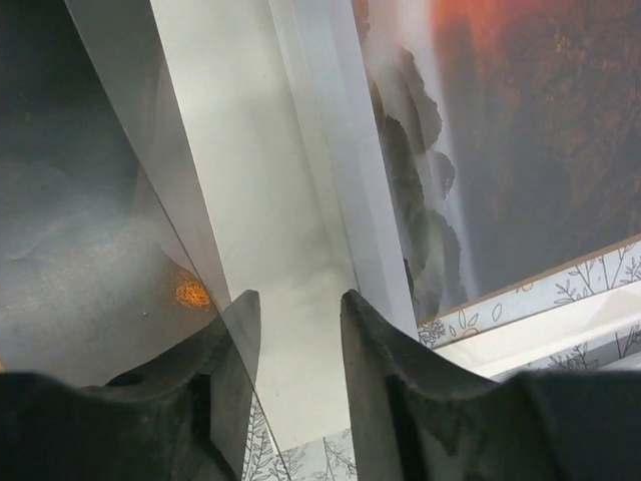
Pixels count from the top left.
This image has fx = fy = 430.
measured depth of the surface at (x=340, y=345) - 18.9 centimetres
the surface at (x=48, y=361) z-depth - 15.8 centimetres
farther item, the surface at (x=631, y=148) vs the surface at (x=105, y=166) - The surface at (x=631, y=148)
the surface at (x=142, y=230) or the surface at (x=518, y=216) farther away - The surface at (x=518, y=216)
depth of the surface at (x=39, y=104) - 13.9 centimetres
